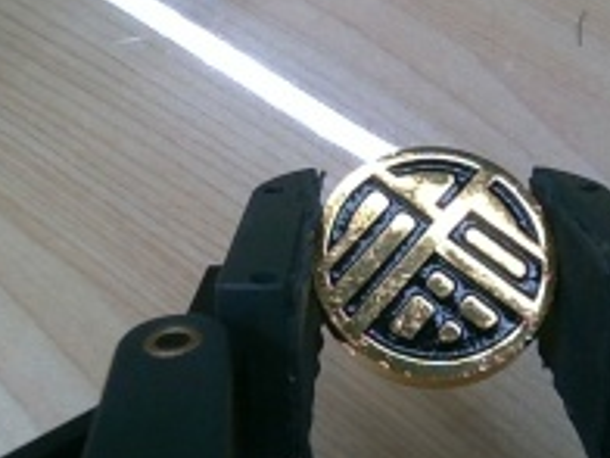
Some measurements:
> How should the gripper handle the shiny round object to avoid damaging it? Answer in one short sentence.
Hold it by its sides with gentle, steady pressure so the shiny finish isn't scratched.
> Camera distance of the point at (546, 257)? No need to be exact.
9 centimeters
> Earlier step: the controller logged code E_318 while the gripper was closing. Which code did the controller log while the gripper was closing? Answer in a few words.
E_318
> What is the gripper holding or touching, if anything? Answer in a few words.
A round gold and black knob
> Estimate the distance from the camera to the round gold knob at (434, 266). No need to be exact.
9 centimeters
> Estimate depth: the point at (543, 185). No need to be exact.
9 centimeters
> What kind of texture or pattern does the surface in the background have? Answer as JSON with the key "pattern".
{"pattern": "wood grain"}
